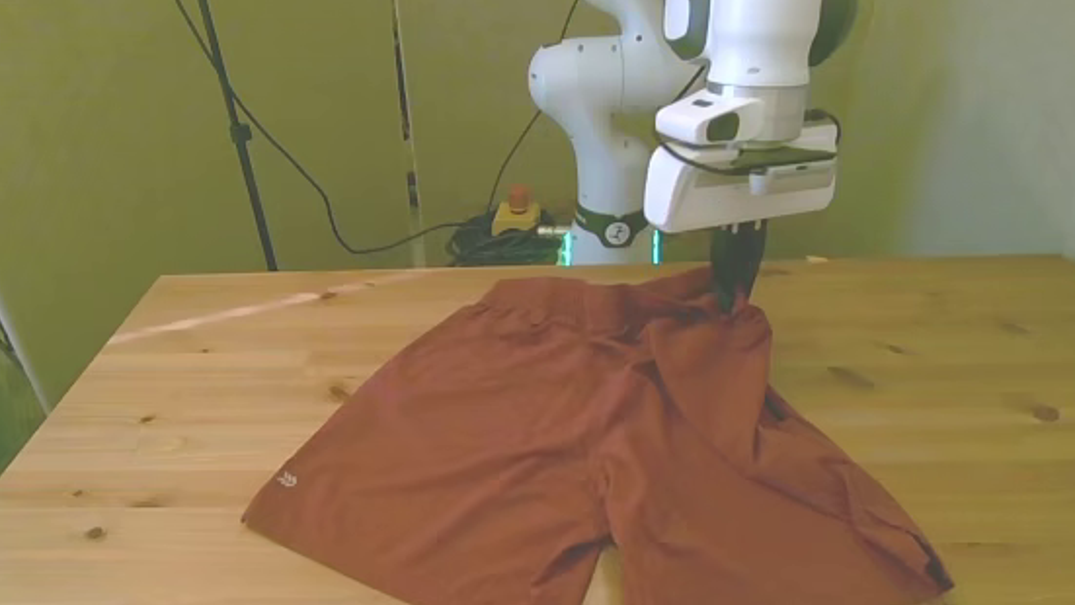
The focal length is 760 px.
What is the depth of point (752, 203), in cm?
70.4
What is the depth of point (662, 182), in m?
0.672
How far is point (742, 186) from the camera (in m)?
0.692
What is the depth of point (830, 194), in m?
0.736
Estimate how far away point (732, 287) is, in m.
0.745
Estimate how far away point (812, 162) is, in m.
0.716
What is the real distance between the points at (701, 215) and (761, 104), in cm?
10.5
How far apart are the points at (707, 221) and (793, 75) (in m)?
0.139
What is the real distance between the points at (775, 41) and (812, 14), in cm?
3.6
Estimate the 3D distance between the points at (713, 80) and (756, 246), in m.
0.165
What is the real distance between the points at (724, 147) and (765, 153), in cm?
4.9
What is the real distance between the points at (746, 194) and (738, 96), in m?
0.092
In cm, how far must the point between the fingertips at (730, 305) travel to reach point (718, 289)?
2.1
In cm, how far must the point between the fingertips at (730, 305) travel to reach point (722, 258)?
5.7
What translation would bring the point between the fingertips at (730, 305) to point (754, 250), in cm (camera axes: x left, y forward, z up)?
-1.3, -3.2, 5.2
